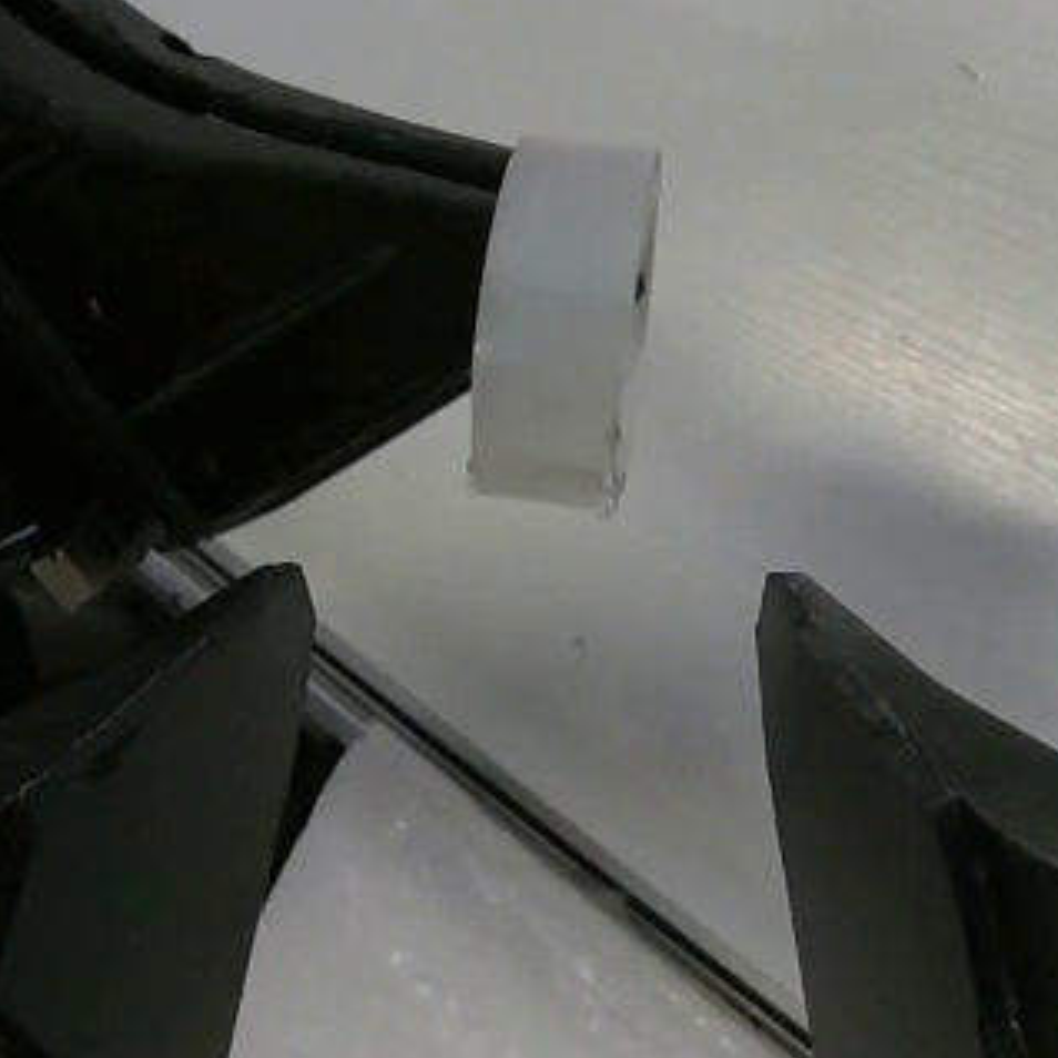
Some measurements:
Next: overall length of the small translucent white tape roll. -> 2.0 inches
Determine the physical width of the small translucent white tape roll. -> 0.9 inches
